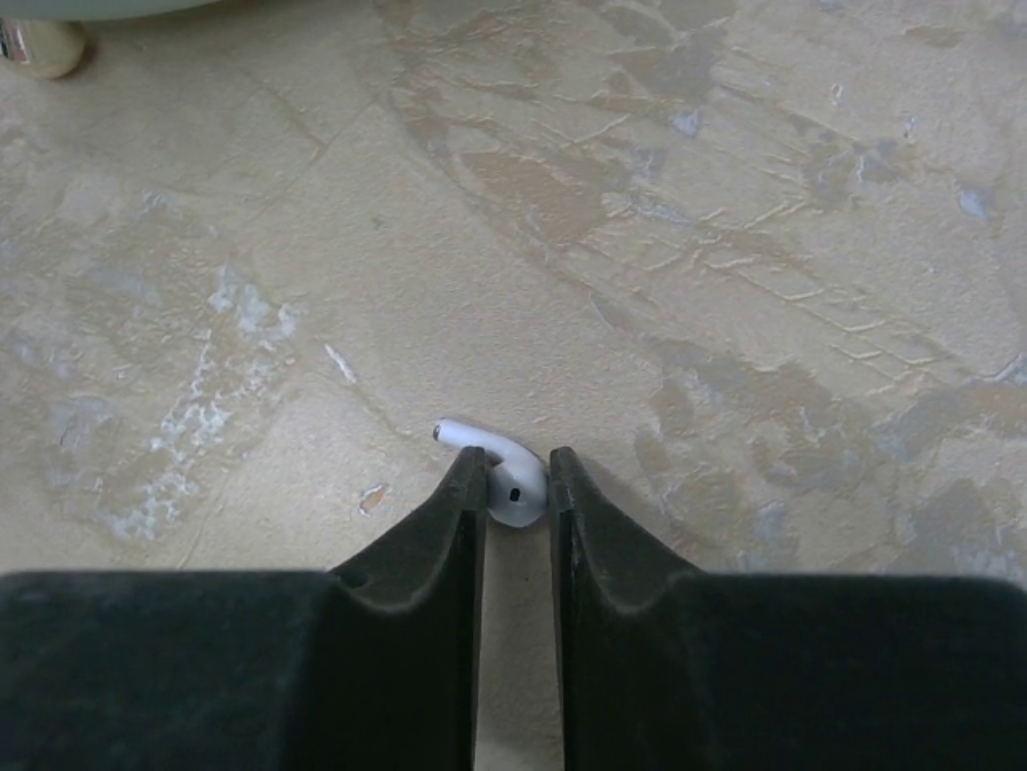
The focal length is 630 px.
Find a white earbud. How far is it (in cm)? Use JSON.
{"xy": [519, 481], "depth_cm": 14.6}
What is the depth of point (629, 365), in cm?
15.8
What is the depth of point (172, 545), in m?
0.157
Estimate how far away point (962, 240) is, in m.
0.159
